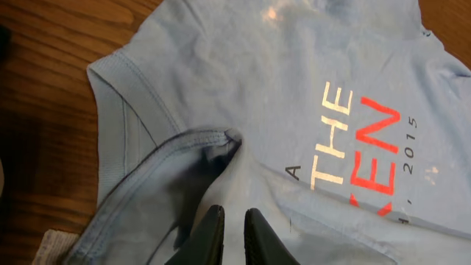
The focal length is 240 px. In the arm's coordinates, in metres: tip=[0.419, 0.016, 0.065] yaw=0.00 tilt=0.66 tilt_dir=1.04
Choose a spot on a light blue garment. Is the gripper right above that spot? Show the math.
Light blue garment: at (335, 85)
Where the gripper would land: (197, 193)
Error right in the image ≈ 0.124 m
Error up in the image ≈ 0.089 m
Image right, in the arm's axes = (cos(yaw), sin(yaw)) = (cos(0.00), sin(0.00)) = (1.000, 0.000)
Image up, in the arm's axes = (-sin(yaw), cos(yaw)) = (0.000, 1.000)
Move = error right × image right + error up × image up = 0.124 × (1.000, 0.000) + 0.089 × (0.000, 1.000) = (0.124, 0.089) m
New position = tip + move = (0.419, 0.016) + (0.124, 0.089) = (0.543, 0.105) m
Length of the move = √(0.124² + 0.089²) = 0.153 m
Lined up (within 0.02 m)? 0.153 ≥ 0.02, so no
